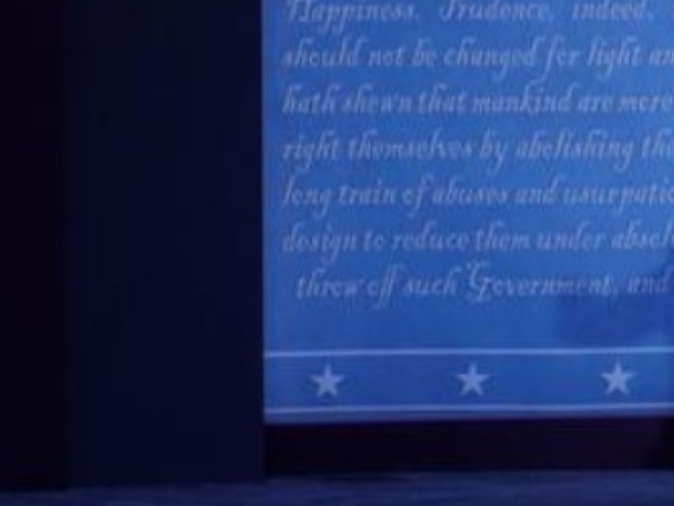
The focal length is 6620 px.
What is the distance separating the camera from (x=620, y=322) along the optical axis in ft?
57.2

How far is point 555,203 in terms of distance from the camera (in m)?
17.4

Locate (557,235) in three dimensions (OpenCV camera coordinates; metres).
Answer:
(0.58, -0.05, 17.40)

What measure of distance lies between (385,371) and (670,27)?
117 centimetres

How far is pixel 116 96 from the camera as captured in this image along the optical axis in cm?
1696

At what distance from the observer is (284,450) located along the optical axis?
17.4 m

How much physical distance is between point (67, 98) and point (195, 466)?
1.02 metres

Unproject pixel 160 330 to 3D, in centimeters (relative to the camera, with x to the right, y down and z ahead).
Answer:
(-45, 20, 1703)

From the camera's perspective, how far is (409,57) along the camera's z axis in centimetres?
1729

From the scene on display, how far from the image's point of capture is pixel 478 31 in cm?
1731

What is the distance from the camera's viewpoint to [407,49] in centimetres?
1729

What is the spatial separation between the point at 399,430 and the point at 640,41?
3.93 ft

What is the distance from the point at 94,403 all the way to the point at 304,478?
0.64 m

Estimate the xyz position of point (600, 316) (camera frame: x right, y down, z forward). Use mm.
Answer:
(692, 168, 17422)

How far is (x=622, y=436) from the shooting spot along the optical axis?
1742cm

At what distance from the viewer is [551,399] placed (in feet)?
57.2

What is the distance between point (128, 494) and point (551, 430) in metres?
1.28

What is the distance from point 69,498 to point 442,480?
110 centimetres
